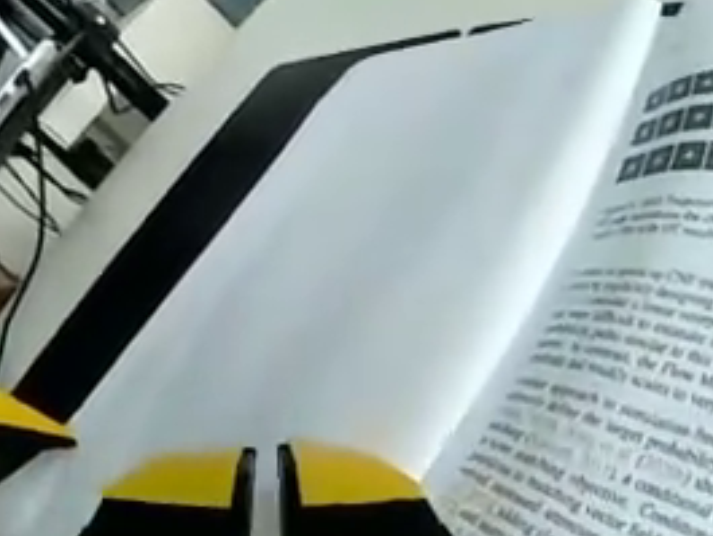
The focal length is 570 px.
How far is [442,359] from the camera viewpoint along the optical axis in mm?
132

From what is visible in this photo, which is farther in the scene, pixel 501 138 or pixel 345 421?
pixel 501 138

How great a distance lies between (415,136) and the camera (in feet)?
0.686

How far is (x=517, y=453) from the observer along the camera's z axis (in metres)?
0.105

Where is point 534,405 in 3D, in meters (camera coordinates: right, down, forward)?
(0.036, 0.028, 0.109)

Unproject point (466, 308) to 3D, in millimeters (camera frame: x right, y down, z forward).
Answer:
(27, 10, 137)

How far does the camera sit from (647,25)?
149 millimetres

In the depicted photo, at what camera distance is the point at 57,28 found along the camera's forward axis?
436mm

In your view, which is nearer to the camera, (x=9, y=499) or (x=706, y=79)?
(x=706, y=79)

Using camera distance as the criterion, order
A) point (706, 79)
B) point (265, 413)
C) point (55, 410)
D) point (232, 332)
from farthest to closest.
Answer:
point (55, 410), point (232, 332), point (265, 413), point (706, 79)

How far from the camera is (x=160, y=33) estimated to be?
1721mm

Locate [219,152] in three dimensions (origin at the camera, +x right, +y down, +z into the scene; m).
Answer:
(-0.085, -0.072, 0.342)

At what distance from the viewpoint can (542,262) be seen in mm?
130

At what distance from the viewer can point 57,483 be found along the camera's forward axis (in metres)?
0.206

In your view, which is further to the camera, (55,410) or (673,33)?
(55,410)

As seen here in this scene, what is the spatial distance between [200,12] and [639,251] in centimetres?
198.6

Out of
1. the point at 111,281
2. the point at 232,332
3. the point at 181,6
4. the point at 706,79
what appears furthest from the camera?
the point at 181,6

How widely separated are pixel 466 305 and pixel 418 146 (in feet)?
0.276

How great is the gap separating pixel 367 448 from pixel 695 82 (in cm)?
12.4

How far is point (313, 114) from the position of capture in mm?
285

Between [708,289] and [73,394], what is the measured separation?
27.0 centimetres

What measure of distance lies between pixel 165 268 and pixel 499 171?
189mm
